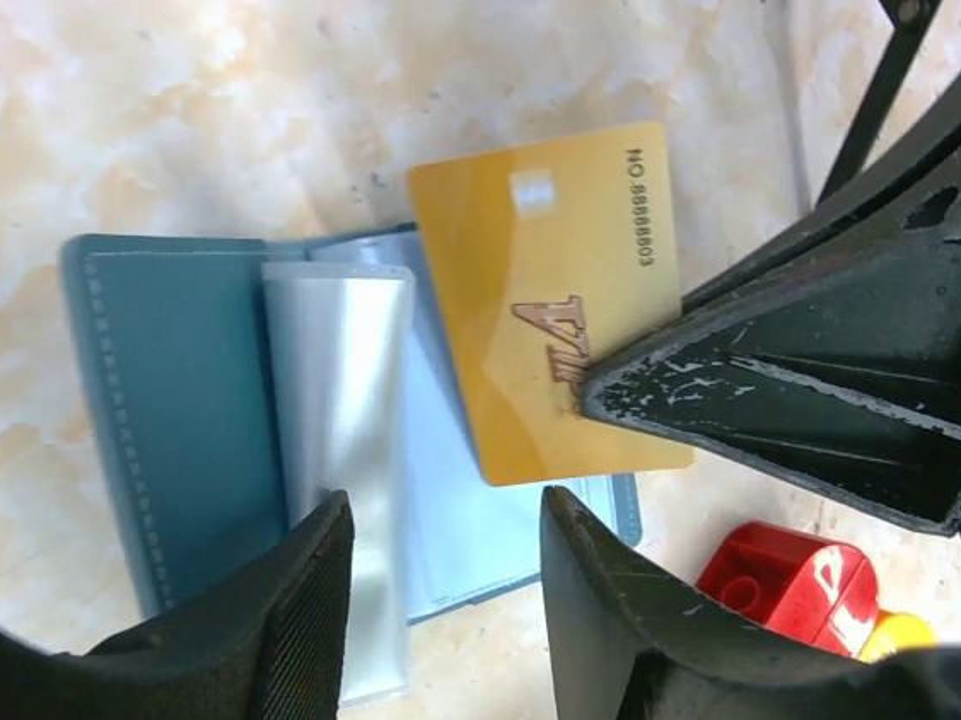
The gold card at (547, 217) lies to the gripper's right.
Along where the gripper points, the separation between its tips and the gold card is 5.0cm.
